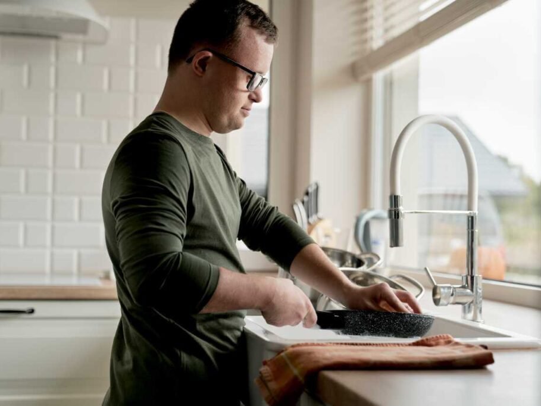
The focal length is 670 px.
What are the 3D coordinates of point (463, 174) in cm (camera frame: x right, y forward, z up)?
(57, 200, 9)

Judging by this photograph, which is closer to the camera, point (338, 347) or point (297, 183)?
point (338, 347)

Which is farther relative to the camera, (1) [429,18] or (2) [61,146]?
(2) [61,146]

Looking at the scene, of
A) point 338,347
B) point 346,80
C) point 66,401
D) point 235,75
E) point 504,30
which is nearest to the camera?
point 338,347

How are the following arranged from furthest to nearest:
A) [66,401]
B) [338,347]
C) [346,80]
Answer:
[346,80] > [66,401] > [338,347]

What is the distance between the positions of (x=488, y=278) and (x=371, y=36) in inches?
41.9

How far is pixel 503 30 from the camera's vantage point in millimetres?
1762

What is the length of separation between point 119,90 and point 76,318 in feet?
3.26

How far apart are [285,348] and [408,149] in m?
1.52

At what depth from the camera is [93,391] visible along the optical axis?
2136mm

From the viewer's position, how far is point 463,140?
1377mm

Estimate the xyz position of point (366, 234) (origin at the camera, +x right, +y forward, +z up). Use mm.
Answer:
(294, 2061, -96)

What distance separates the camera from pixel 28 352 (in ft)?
6.88

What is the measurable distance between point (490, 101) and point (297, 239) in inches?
31.0

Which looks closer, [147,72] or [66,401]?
[66,401]

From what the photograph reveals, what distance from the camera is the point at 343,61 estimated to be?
2541 millimetres

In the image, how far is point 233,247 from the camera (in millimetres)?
1175

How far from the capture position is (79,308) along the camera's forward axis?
6.98 feet

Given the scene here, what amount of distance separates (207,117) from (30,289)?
3.84 ft

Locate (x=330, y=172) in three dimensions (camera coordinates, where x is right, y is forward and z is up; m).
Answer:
(0.23, 2.54, 0.12)

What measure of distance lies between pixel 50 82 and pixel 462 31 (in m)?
1.58

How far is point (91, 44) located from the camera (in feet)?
8.72

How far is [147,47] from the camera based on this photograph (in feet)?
8.93
